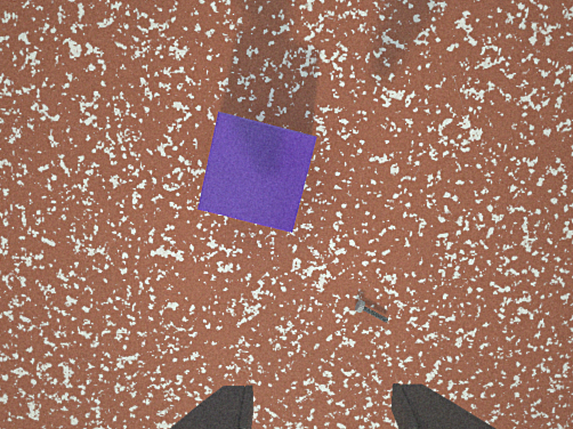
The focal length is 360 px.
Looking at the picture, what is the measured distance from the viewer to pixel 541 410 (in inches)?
8.83

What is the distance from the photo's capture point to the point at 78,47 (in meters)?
0.195

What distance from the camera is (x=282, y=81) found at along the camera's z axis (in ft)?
0.642

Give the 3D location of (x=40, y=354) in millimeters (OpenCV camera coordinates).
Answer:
(-154, 88, 224)

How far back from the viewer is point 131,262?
0.700ft

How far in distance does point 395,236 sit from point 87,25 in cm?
20.7

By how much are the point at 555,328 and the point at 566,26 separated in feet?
0.560

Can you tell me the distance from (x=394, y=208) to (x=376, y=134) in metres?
0.043

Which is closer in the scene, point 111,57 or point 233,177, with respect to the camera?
point 233,177

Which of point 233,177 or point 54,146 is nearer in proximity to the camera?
point 233,177

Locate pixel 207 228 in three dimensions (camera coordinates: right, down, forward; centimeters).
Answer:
(-4.6, 0.8, 20.9)

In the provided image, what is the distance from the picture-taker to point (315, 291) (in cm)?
21.4

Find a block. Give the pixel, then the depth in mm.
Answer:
[256,171], 159 mm

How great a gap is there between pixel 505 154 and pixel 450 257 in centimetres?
6.5

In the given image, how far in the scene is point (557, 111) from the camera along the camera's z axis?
0.643ft

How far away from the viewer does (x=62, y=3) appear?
19.1 centimetres

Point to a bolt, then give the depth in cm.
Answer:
(362, 307), 20.8 cm

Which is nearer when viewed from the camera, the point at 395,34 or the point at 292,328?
the point at 395,34

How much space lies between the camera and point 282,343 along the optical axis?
0.722ft
